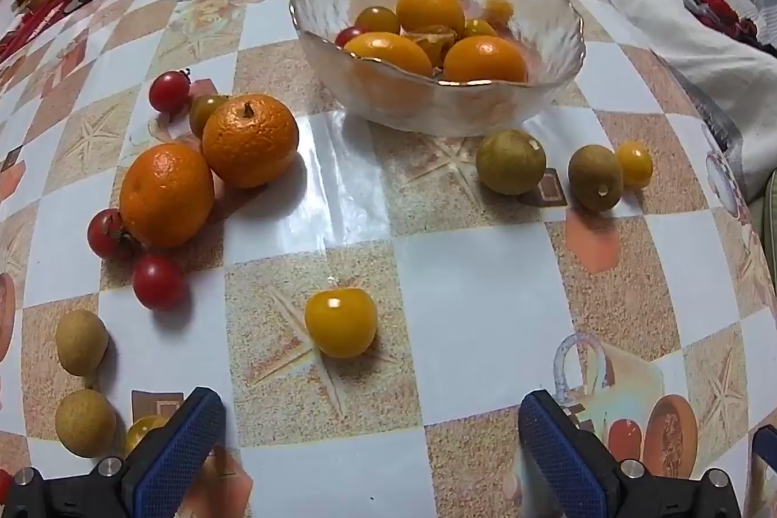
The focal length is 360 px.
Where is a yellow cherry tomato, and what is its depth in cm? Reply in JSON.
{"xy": [342, 321], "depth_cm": 10.1}
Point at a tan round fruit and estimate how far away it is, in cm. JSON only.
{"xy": [83, 336], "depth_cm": 9.8}
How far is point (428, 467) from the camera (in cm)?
10.5
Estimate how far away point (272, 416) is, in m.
0.109
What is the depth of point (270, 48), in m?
0.157
